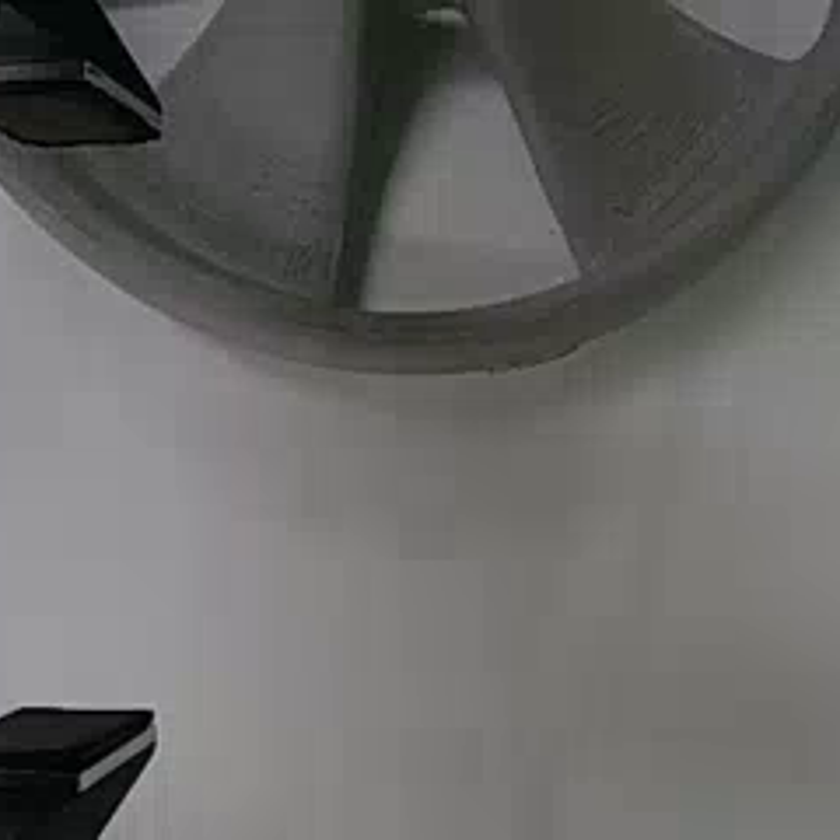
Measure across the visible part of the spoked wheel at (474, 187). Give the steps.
Physical span ≈ 20.8 cm
Edges: (8, 187), (785, 187)
Apparent span = 785 - 8 = 777 px
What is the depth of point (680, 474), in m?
0.25
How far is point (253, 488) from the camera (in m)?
0.25
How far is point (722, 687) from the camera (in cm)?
24.9
